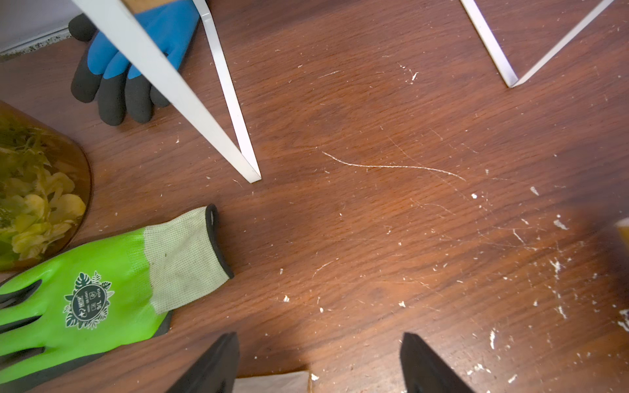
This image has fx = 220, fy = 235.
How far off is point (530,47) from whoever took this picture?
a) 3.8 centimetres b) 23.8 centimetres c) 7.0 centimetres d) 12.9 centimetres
b) 23.8 centimetres
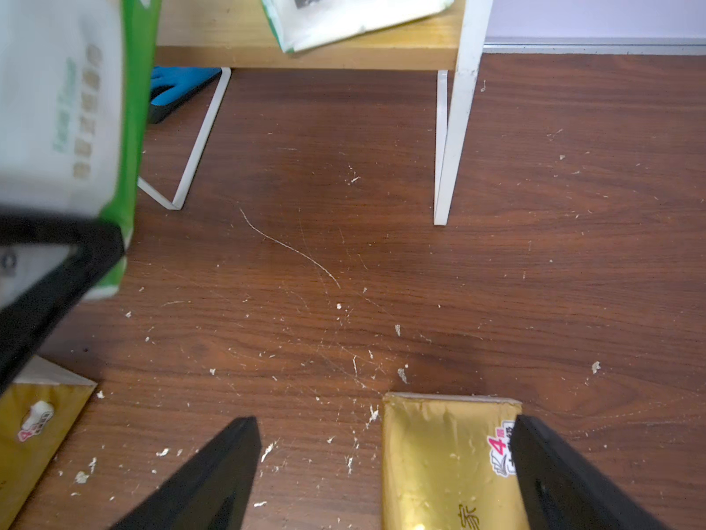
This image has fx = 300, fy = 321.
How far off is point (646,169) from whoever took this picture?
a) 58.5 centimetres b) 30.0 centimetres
b) 30.0 centimetres
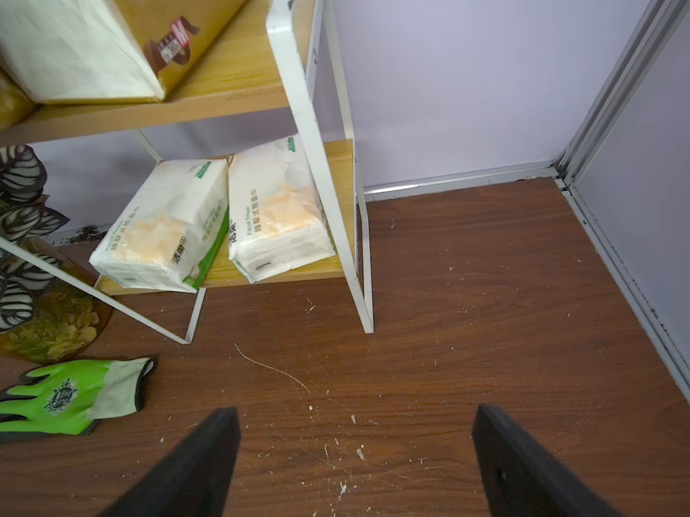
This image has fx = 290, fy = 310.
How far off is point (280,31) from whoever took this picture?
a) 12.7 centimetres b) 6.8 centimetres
a) 12.7 centimetres
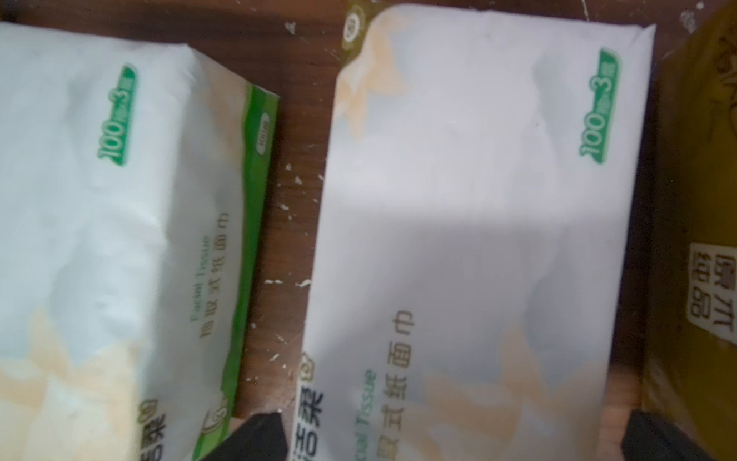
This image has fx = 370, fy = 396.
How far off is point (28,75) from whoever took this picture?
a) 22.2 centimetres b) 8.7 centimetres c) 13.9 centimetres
c) 13.9 centimetres
